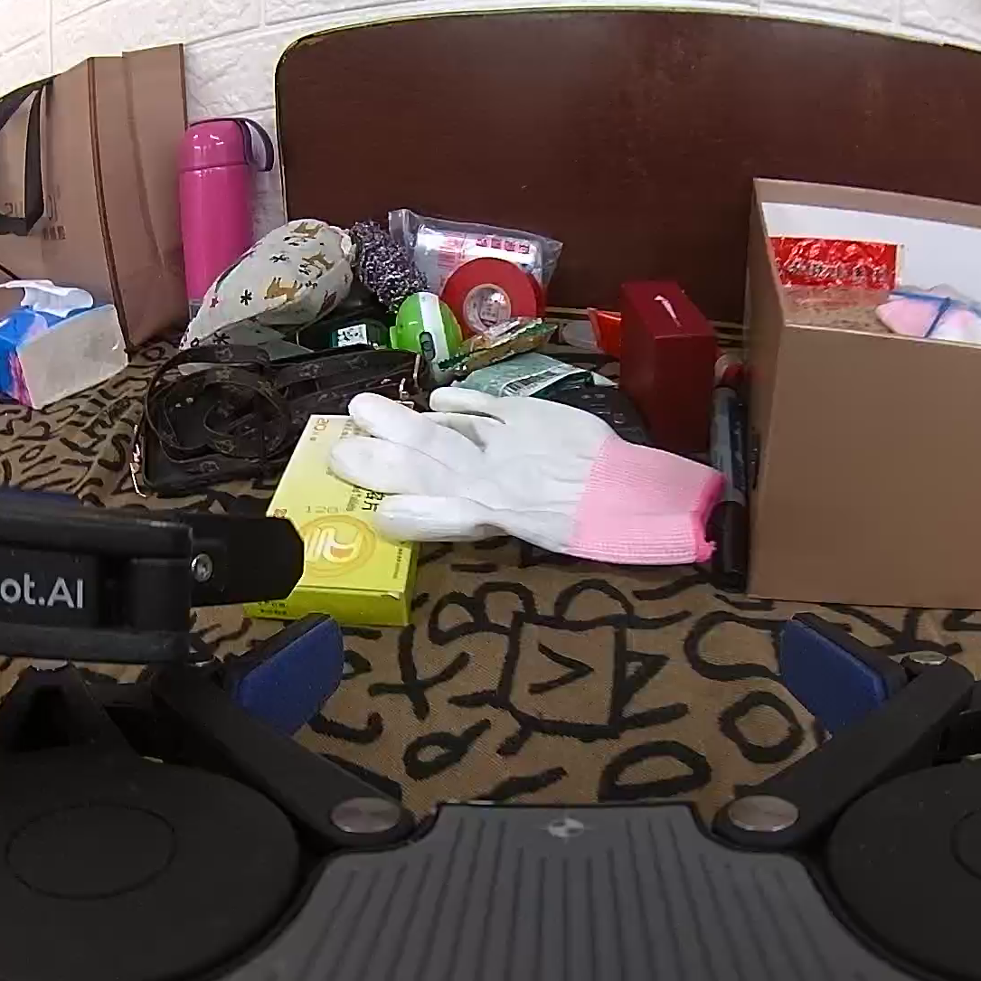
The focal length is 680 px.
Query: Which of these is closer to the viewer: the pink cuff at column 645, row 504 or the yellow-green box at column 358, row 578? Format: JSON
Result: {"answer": "yellow-green box"}
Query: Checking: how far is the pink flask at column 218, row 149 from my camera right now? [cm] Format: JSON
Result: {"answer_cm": 45.6}
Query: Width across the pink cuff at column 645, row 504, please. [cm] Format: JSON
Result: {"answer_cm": 5.3}
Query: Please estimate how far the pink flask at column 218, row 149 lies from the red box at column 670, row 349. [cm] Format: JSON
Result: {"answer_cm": 41.1}
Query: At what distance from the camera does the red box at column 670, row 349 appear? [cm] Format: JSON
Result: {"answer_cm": 32.3}
